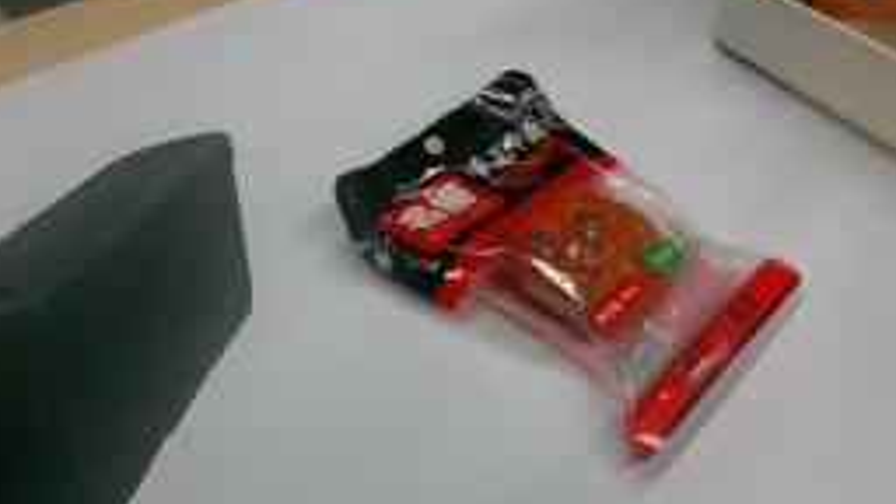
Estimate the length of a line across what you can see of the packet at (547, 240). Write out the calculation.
True size: about 15.2 cm
Edges: (414, 141), (723, 371)
Apparent size = sqrt((723 - 414)^2 + (371 - 141)^2) = 385 px
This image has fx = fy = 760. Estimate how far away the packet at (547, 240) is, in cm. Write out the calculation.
Distance from the camera = focal length * true size / apparent size = 760 * 15.2 / 385 = 30.0 cm
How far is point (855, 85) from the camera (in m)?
0.36
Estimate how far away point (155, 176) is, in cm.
7.5
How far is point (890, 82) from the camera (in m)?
0.34
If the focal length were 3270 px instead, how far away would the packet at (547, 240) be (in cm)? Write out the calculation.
Distance from the camera = focal length * true size / apparent size = 3270 * 15.2 / 385 = 129.1 cm
